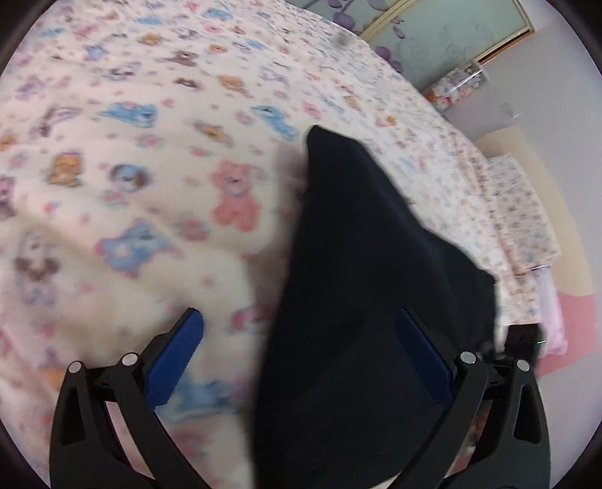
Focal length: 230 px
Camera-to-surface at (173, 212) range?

The range from the camera to the surface at (173, 212) is 116 mm.

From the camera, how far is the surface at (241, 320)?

From the viewpoint of this photo, the surface at (241, 320) is 119 mm away.

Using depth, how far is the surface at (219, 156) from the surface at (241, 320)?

Measured point to point, the surface at (219, 156) and the surface at (241, 320) are 107 mm apart.

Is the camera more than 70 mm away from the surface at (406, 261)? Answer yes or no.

Yes.

